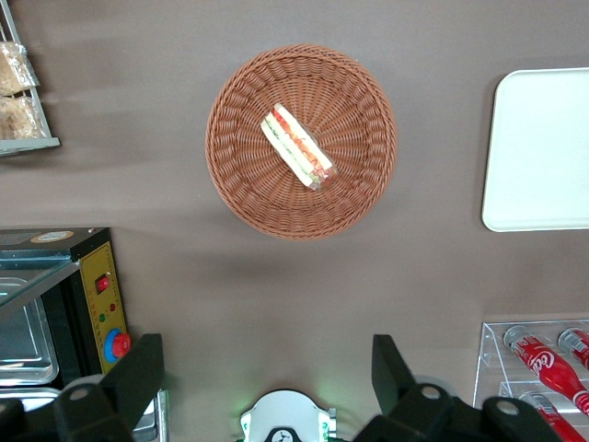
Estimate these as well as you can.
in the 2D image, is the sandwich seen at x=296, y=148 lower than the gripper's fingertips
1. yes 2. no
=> 2
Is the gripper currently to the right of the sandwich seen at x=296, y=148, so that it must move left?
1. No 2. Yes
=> 1
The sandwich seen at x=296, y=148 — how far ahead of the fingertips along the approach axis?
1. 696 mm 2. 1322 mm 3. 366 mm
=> 3
